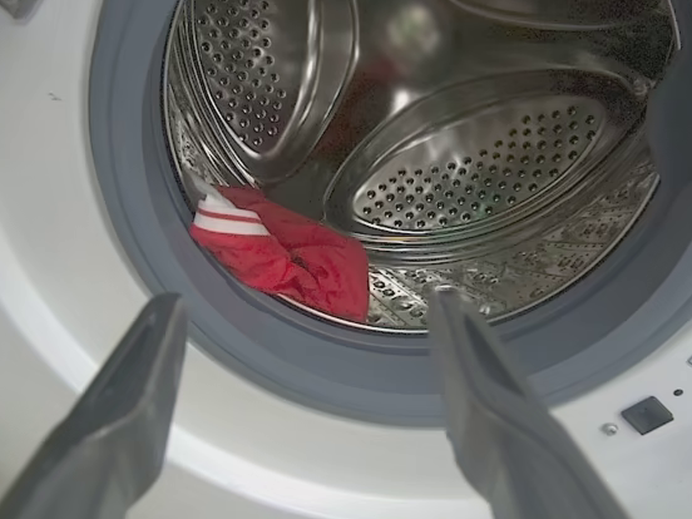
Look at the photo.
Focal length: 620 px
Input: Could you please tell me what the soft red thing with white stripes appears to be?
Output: A piece of clothing or fabric
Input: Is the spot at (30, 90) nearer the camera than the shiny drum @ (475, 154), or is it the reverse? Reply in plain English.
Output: Pretty sure it's the spot at (30, 90).
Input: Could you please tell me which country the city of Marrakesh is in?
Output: Morocco
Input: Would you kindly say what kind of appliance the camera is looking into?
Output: A front-loading washing machine
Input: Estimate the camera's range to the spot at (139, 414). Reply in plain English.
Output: Estimated at 8.5 cm.
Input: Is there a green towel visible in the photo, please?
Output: No, there is no green towel visible.
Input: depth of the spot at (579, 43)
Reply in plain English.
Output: The camera is 63.6 cm from the spot at (579, 43).
